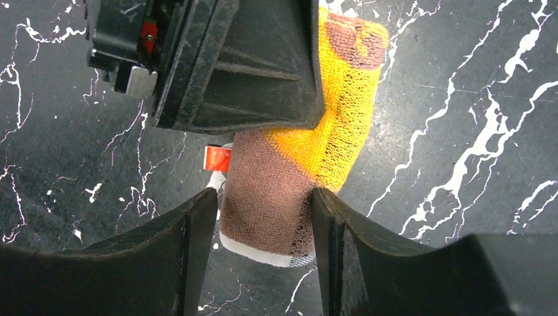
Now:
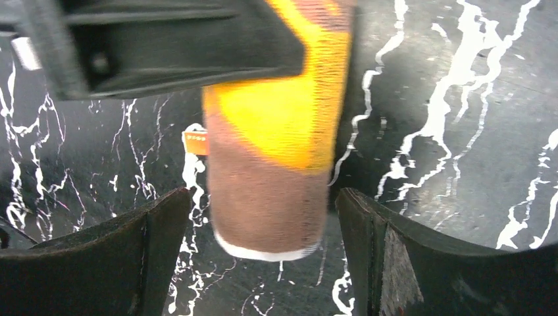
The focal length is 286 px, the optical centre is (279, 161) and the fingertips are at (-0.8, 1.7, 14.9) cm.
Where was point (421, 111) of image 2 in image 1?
[448, 169]
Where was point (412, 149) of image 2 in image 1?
[435, 198]
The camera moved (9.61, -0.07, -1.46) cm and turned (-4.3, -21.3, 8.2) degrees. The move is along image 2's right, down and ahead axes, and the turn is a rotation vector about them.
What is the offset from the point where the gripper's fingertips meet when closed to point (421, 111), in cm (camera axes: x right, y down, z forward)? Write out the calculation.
Same point in image 1: (448, 169)
Lens distortion: small
Corrected for the turn = (448, 169) rotated by (4.3, 21.3, -8.2) degrees = (642, 103)
Parallax in x = 642 - 421 = 221 px
Pixels from centre = 642 - 279 = 363 px
Depth = (focal length * move right - pixels from centre * move ahead) / parallax = (286 * 9.61 - 363 * (-1.46)) / 221 = (2748.46 - (-529.98)) / 221 = 3278.44 / 221 = 14.8 cm
Right of the camera = (x - centre x) * depth / focal length = (421 - 279) * 14.8 / 286 = 7.3 cm
Down from the camera = (y - centre y) * depth / focal length = (111 - 161) * 14.8 / 286 = -2.6 cm
From the fingertips = (right, down, depth) - fingertips = (7.3, -2.6, 14.8) - (-0.8, 1.7, 14.9) = (8.1, -4.3, -0.1) cm
Between the fingers? no
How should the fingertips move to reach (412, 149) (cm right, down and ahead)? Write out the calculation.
Same point in image 1: (435, 198)
Lens distortion: small
Corrected for the turn = (435, 198) rotated by (4.3, 21.3, -8.2) degrees = (621, 145)
Parallax in x = 621 - 412 = 209 px
Pixels from centre = 621 - 279 = 342 px
Depth = (focal length * move right - pixels from centre * move ahead) / parallax = (286 * 9.61 - 342 * (-1.46)) / 209 = (2748.46 - (-499.32)) / 209 = 3247.78 / 209 = 15.5 cm
Right of the camera = (x - centre x) * depth / focal length = (412 - 279) * 15.5 / 286 = 7.2 cm
Down from the camera = (y - centre y) * depth / focal length = (149 - 161) * 15.5 / 286 = -0.7 cm
From the fingertips = (right, down, depth) - fingertips = (7.2, -0.7, 15.5) - (-0.8, 1.7, 14.9) = (8.0, -2.4, 0.6) cm
Between the fingers? no
